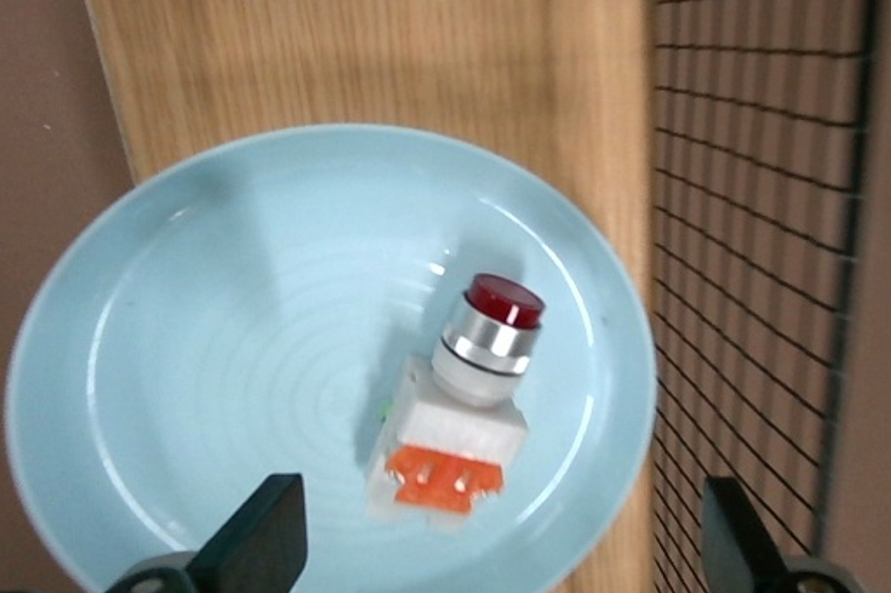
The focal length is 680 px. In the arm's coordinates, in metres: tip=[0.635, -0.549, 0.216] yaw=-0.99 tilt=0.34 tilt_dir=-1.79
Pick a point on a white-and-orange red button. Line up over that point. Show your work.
White-and-orange red button: pixel (458, 418)
Where the gripper would land: (478, 424)
Gap right in the picture ≈ -0.006 m
Gap up in the picture ≈ 0.004 m
Picture right, in the arm's axes = (cos(yaw), sin(yaw)) = (cos(-0.99), sin(-0.99)) = (0.549, -0.836)
Picture up, in the arm's axes = (-sin(yaw), cos(yaw)) = (0.836, 0.549)
Move = gap right × picture right + gap up × picture up = -0.006 × (0.549, -0.836) + 0.004 × (0.836, 0.549) = (0.000, 0.007) m
New position = tip + move = (0.635, -0.549) + (0.000, 0.007) = (0.635, -0.542) m
Distance to move = √(0.000² + 0.007²) = 0.007 m
Lined up to begin with (within 0.02 m)? 0.007 < 0.02, so yes
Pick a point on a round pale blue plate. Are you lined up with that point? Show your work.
Round pale blue plate: pixel (195, 287)
Where the gripper would land: (478, 424)
Gap right in the picture ≈ -0.076 m
Gap up in the picture ≈ 0.044 m
Picture right, in the arm's axes = (cos(yaw), sin(yaw)) = (cos(-0.99), sin(-0.99)) = (0.549, -0.836)
Picture up, in the arm's axes = (-sin(yaw), cos(yaw)) = (0.836, 0.549)
Move = gap right × picture right + gap up × picture up = -0.076 × (0.549, -0.836) + 0.044 × (0.836, 0.549) = (-0.005, 0.088) m
New position = tip + move = (0.635, -0.549) + (-0.005, 0.088) = (0.630, -0.461) m
Distance to move = √((-0.005)² + 0.088²) = 0.088 m
Lined up (within 0.02 m)? 0.088 ≥ 0.02, so no
